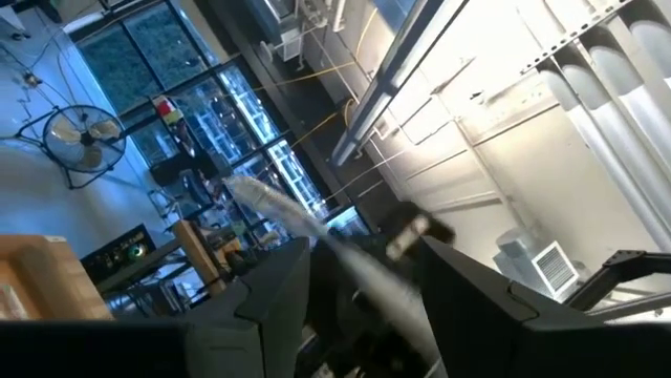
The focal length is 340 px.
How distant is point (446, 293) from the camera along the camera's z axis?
0.273 ft

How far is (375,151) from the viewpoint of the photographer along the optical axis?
15.391 ft

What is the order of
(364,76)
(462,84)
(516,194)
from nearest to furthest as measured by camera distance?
(462,84) → (516,194) → (364,76)

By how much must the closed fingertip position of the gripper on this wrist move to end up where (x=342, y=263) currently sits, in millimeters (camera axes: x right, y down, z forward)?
(-7, 21, 84)

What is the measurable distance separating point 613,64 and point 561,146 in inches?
45.27

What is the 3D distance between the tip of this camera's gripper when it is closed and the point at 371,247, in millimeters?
149

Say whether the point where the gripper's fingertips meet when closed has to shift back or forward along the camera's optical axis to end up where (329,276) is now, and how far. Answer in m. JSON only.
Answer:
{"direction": "forward", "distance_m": 0.093}

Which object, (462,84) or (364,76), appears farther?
(364,76)

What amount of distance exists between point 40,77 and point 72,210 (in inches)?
62.24

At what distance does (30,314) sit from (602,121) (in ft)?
6.541

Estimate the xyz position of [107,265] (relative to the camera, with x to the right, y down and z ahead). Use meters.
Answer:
(-1.479, 0.467, 2.162)

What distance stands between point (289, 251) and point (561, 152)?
2.818 metres

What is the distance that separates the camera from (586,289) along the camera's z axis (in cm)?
73.7

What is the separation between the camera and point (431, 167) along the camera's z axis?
3.917m

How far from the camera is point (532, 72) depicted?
1.630 meters

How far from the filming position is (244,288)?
2.71 inches

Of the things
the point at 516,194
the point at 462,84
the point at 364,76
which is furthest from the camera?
the point at 364,76

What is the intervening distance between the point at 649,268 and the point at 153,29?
208.98 inches

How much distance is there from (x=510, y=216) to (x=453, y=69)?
5.008 ft

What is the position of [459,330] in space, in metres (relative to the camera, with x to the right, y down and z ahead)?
(0.028, 0.032, 0.077)

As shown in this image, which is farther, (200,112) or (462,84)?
(200,112)

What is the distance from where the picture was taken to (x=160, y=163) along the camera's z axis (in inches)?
158.21

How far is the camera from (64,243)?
741mm

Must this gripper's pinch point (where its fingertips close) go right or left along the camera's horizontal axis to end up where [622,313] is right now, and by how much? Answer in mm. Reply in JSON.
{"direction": "right", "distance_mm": 542}

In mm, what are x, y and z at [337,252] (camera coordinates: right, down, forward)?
(0, 34, 193)

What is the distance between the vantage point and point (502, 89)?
98.08 inches
